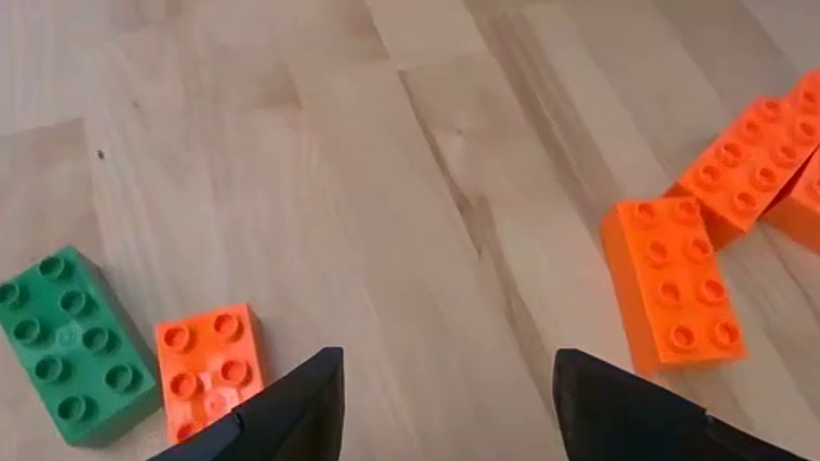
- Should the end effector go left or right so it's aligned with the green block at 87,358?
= left
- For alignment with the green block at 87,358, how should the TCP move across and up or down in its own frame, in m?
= left 0.113, then down 0.022
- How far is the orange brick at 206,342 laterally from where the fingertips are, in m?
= left 0.075
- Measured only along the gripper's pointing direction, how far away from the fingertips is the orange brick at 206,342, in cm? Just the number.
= 5.6
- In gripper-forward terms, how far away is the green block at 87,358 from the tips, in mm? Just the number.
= 51
